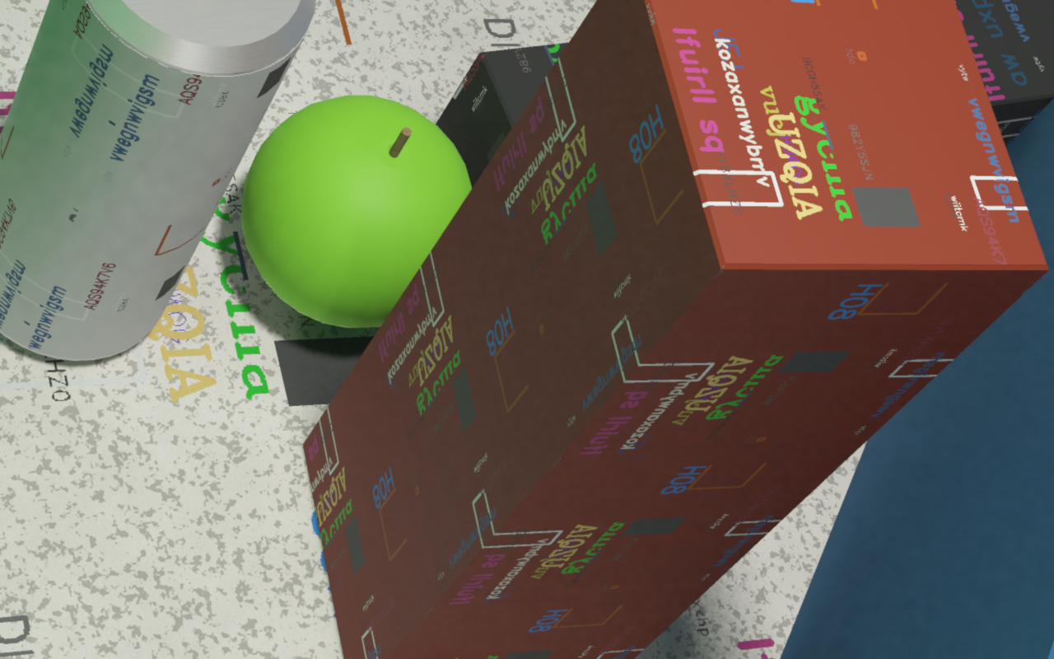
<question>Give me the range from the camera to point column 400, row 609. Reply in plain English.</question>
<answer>Maybe 56.7 cm.</answer>
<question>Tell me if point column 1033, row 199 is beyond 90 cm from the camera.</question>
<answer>no</answer>
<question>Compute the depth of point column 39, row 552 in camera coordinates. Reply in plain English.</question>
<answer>I'd estimate 58.5 cm.</answer>
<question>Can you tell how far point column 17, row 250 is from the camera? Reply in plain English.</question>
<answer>Roughly 57.8 cm.</answer>
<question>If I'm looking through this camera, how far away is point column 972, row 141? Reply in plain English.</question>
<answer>Depth: 46.9 cm.</answer>
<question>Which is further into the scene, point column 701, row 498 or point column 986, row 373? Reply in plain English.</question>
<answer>Point column 986, row 373 is deeper.</answer>
